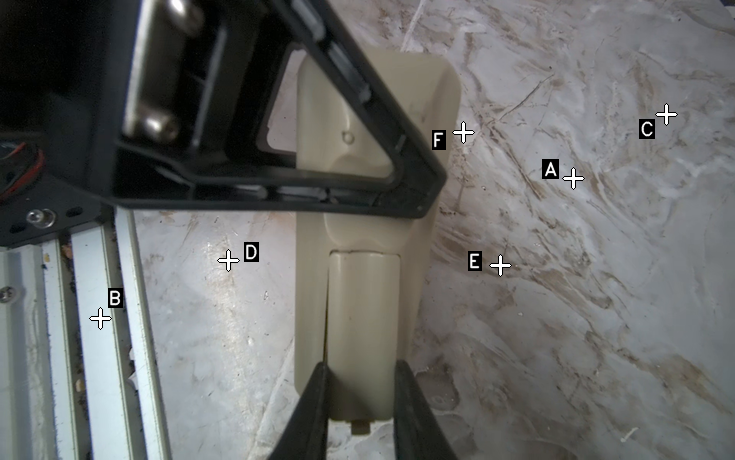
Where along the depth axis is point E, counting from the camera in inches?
8.6
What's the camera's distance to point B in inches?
7.2
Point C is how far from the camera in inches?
10.9
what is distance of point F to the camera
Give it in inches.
9.7
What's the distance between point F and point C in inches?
9.2
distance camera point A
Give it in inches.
9.7
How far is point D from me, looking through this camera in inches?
7.8
